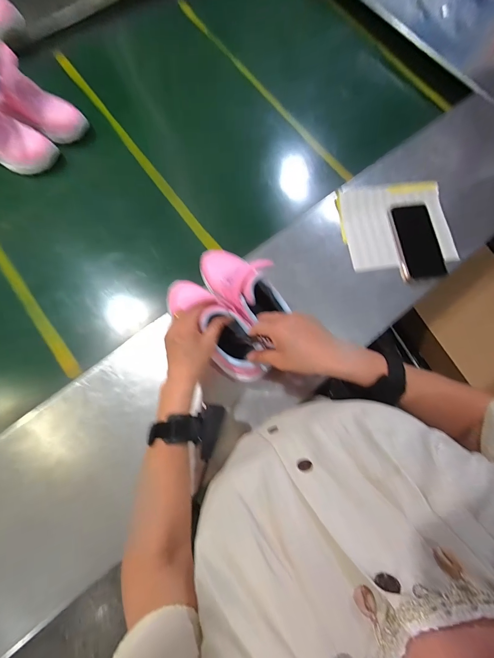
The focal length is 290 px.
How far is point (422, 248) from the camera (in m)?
0.555
